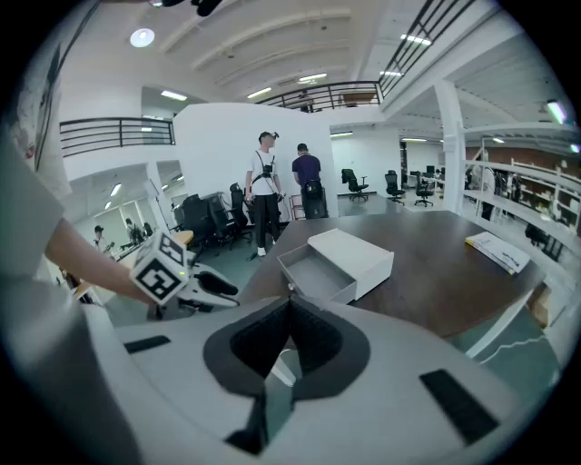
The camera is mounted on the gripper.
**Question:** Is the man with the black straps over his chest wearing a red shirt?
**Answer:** No, his shirt is white.

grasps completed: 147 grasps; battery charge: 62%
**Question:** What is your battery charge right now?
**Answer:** 62%

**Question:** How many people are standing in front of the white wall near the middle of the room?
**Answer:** Two people

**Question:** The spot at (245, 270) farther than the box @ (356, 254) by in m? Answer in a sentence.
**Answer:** How much farther the spot at (245, 270) is than the box @ (356, 254) from the camera: 1.59 m.

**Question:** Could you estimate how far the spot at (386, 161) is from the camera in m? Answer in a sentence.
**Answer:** Relative to the camera, the spot at (386, 161) sits at a depth of 3.93 m.

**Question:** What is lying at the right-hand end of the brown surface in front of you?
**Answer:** It is a stack of papers or a booklet.

